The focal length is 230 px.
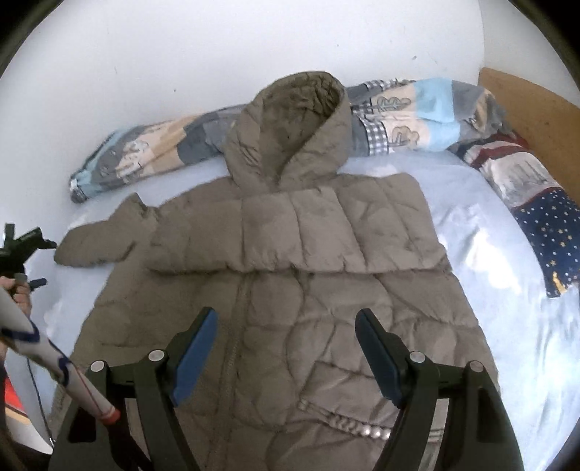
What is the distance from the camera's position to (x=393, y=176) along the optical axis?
1.130ft

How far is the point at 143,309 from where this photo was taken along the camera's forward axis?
0.736 ft

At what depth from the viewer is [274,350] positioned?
185mm

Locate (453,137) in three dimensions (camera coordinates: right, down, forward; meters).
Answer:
(0.480, -0.296, 0.484)

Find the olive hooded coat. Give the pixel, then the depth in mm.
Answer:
(290, 309), 216 mm

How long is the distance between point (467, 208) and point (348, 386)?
0.427m

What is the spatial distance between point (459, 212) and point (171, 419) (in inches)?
19.34

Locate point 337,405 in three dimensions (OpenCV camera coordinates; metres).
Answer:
(0.041, 0.141, 0.144)

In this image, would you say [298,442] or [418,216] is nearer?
[298,442]

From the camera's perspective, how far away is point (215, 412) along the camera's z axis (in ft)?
0.471

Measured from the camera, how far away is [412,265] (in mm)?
239

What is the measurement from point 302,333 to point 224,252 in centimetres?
13.2

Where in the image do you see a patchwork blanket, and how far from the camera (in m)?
(399, 119), 0.505 m

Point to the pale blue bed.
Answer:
(483, 261)

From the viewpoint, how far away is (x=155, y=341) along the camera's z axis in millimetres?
195

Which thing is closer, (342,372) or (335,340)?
(342,372)

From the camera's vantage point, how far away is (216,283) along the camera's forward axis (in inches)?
9.81

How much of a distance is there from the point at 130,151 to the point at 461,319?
39.34 inches

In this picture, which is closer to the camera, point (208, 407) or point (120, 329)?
point (208, 407)

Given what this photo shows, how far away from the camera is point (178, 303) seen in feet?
0.751
